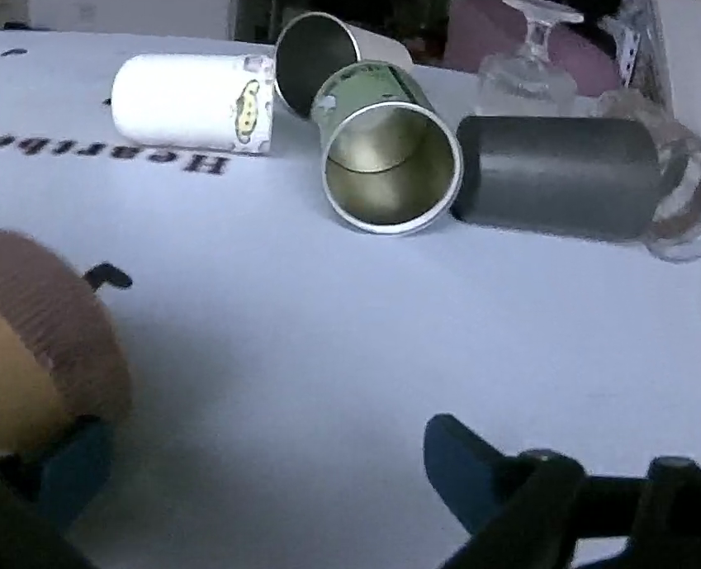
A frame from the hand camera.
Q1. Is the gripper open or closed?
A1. Open

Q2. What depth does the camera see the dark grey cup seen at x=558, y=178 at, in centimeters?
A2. roughly 32 centimetres

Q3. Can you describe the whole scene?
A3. Several cups or cans lie on their sides toward the back of a white surface with dark printed lettering, including a white one, a green one and a dark grey one, with clear glassware at the right. A rounded brown and tan object sits at the left edge. Dark gripper fingers reach in from the bottom of the view.

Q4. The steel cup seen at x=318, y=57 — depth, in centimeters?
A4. roughly 42 centimetres

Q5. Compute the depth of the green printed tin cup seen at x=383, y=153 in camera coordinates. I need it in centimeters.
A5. roughly 31 centimetres

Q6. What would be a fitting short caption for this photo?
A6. Cups lying on a white table

